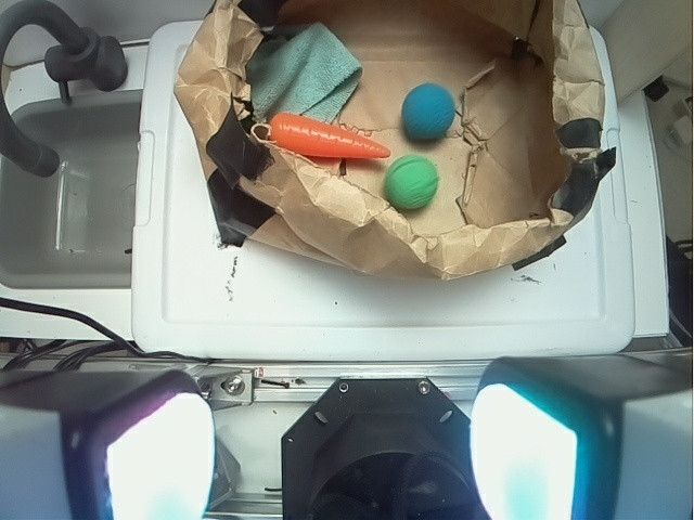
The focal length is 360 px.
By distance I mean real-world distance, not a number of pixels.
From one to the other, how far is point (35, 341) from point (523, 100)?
0.504 m

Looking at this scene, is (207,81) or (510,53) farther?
(510,53)

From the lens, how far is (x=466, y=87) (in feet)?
0.974

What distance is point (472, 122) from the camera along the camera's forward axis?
299mm

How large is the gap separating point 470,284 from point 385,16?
23.5cm

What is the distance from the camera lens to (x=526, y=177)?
0.289m

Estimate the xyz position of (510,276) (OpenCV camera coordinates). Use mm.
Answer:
(154, 10, 301)

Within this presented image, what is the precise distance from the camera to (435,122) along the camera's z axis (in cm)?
28.2

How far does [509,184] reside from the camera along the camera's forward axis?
0.292 meters

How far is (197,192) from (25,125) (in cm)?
22.6

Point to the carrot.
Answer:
(325, 137)

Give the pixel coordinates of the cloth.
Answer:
[307, 66]

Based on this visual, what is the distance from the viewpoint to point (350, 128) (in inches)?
11.72

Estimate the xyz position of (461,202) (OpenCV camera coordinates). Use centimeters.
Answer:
(11.0, -5.3, 29.6)

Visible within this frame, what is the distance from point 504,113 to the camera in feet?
0.972

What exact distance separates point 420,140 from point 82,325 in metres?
0.352

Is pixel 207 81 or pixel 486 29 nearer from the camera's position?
pixel 207 81

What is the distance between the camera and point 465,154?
0.300 metres
